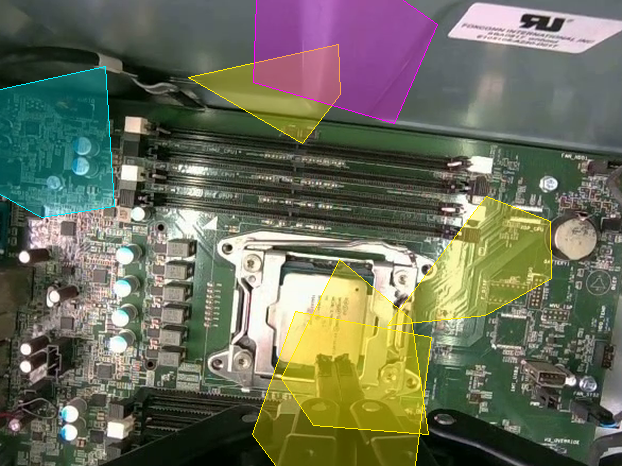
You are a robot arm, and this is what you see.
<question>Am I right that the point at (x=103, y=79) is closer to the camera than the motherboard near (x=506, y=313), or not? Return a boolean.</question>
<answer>true</answer>
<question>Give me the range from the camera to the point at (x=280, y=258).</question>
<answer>roughly 19.3 cm</answer>
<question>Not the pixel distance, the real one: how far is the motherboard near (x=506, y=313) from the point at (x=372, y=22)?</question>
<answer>roughly 16.4 cm</answer>
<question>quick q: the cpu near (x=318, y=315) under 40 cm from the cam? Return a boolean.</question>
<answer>true</answer>
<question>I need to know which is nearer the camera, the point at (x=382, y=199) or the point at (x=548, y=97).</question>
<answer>the point at (x=548, y=97)</answer>
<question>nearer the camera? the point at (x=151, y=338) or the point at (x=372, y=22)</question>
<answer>the point at (x=372, y=22)</answer>
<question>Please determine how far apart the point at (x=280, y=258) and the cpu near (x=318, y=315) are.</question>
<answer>roughly 3.2 cm</answer>
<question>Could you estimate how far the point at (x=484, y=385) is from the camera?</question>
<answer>roughly 20.7 cm</answer>
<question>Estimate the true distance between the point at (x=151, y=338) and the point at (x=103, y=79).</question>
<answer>roughly 11.8 cm</answer>
